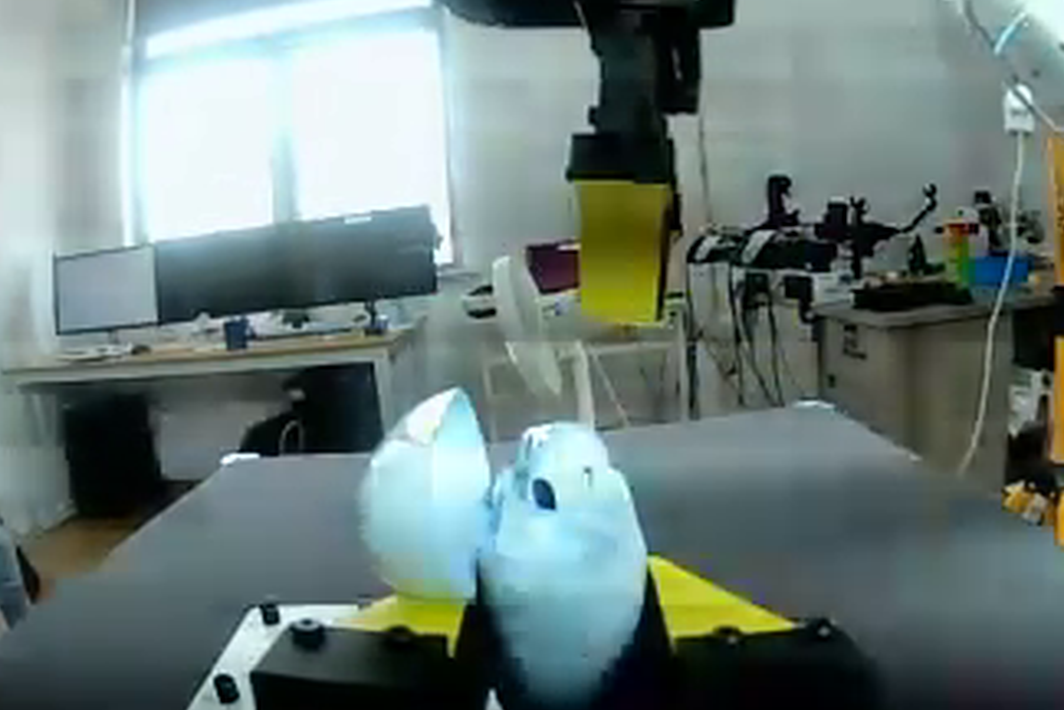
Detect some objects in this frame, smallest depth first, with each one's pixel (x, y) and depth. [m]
1. white desk: [385, 353]; 2.088 m
2. black computer monitor: [110, 290]; 2.353 m
3. black computer monitor: [221, 274]; 2.413 m
4. black computer tower: [113, 471]; 2.425 m
5. black computer monitor: [372, 254]; 2.468 m

